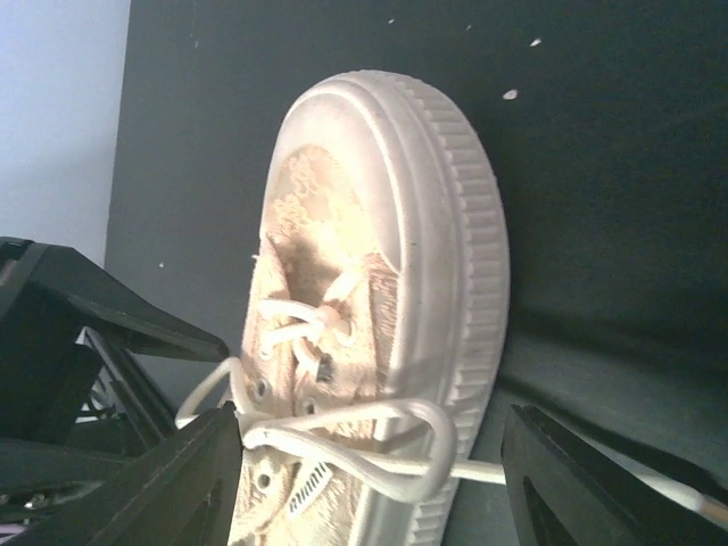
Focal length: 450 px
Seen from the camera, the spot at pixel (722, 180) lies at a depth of 4.2 inches.
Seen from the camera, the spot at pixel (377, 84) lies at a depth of 5.6 inches.
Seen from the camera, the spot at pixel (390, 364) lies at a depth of 5.1 inches.
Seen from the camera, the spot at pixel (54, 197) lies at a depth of 24.7 inches.
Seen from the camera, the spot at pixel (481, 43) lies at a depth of 6.4 inches.
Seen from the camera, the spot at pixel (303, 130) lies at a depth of 6.0 inches.
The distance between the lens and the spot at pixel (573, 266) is 5.2 inches.
